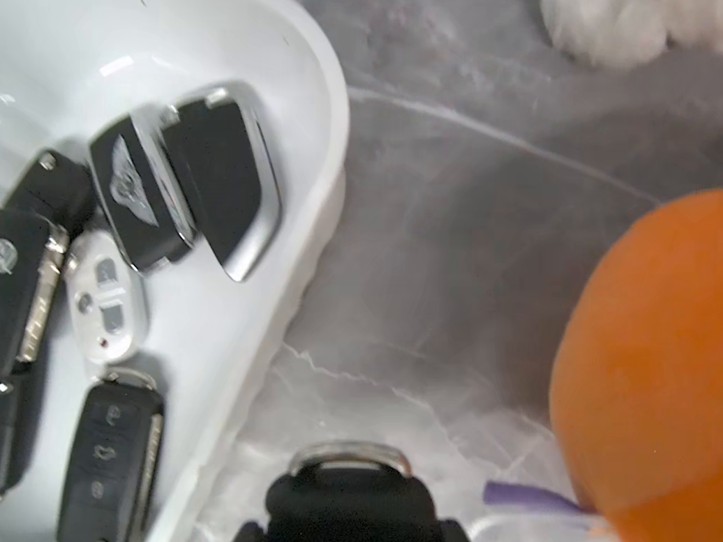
Prompt: How far away does pixel <513, 194> sit from the point where this was shot?
Response: Looks like 0.196 metres.

Prompt: How far away does pixel <361, 358> sit from the point where this was shot?
Response: Looks like 0.193 metres.

Prompt: How far away does pixel <135, 446> sit from the point where this was shot?
Response: Looks like 0.180 metres.

Prompt: How far away does pixel <200, 81> sit from the point where this was shot?
Response: Looks like 0.213 metres.

